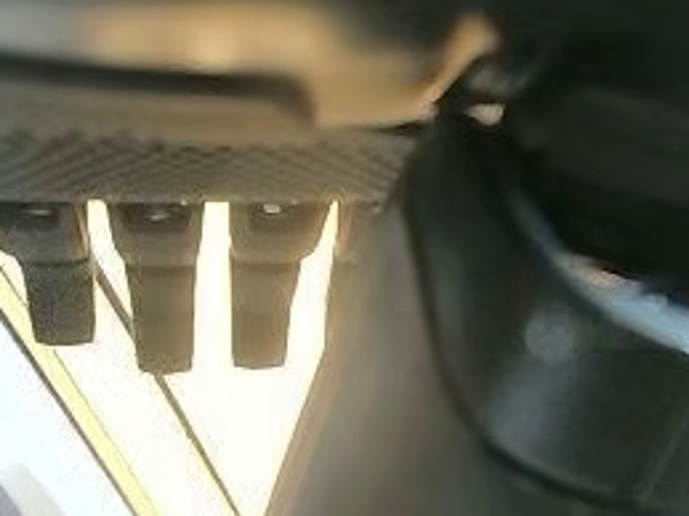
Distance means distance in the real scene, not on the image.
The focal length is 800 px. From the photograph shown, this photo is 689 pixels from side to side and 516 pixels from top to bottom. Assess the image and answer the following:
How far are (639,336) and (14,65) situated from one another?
0.044m

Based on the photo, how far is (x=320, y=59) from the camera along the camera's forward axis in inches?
2.28

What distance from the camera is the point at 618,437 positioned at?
0.051m

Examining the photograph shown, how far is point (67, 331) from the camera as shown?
14.1 cm

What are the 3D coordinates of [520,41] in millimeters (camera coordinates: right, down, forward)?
(11, -13, 56)

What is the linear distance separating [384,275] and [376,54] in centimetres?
1.4

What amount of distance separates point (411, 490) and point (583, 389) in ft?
0.046

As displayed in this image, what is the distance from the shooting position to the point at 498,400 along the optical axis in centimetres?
5.3

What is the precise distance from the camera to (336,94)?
0.201ft

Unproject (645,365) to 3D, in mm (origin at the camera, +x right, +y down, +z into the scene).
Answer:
(18, 7, 50)

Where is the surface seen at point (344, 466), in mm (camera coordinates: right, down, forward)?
(0, 16, 60)

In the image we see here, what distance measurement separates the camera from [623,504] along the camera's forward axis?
0.053 meters

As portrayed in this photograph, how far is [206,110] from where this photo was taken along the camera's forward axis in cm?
6.3

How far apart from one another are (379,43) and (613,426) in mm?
28

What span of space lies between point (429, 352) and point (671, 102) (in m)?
0.021

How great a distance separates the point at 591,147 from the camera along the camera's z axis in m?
0.057

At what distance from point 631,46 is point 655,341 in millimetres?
19

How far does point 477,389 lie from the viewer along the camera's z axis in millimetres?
53
